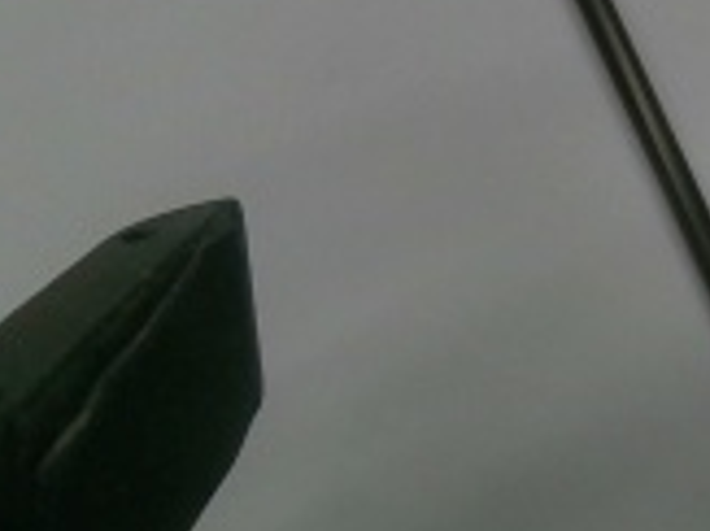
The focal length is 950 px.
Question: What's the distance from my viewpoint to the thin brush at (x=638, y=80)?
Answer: 16 cm

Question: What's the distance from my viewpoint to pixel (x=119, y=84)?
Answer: 17 cm

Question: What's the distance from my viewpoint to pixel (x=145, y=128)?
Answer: 17 cm

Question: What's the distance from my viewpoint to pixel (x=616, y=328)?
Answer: 16 cm

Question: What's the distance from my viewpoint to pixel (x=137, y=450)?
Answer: 8 cm

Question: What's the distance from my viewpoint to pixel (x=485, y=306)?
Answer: 16 cm

